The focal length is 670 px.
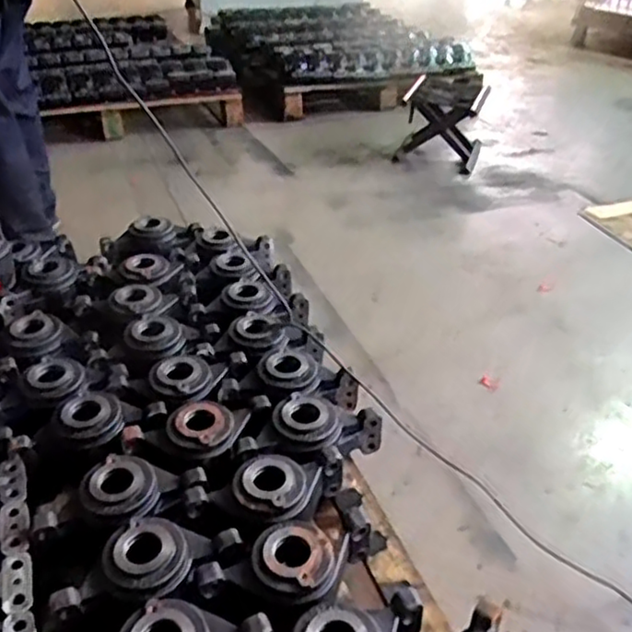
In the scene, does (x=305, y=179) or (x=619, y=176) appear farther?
(x=619, y=176)

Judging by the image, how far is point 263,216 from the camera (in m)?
1.926

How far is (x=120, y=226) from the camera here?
1.762m

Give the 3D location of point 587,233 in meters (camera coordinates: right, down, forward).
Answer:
(0.748, -0.227, 1.840)

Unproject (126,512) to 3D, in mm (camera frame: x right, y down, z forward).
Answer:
(-247, 257, 872)

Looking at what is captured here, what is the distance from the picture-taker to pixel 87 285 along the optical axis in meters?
1.307

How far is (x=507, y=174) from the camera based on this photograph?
6.920 feet

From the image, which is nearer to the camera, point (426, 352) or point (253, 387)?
point (253, 387)

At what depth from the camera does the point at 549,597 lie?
3.261 feet

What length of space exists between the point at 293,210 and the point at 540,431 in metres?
0.984

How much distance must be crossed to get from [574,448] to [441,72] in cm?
167.8

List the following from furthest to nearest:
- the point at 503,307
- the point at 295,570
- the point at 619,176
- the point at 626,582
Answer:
the point at 619,176
the point at 503,307
the point at 626,582
the point at 295,570

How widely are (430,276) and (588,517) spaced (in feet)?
2.294

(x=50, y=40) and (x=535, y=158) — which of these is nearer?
(x=535, y=158)

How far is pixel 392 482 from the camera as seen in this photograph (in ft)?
3.852

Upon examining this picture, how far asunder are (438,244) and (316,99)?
0.920 metres

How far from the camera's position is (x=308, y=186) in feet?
6.711

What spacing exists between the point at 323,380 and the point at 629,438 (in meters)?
0.618

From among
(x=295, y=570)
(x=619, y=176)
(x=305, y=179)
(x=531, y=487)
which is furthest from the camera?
(x=619, y=176)

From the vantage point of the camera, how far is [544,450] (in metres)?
1.235

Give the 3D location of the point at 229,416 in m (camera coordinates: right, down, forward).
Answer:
(-0.131, 0.154, 1.017)

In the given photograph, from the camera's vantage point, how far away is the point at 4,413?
3.381ft

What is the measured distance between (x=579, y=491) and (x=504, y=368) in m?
0.324
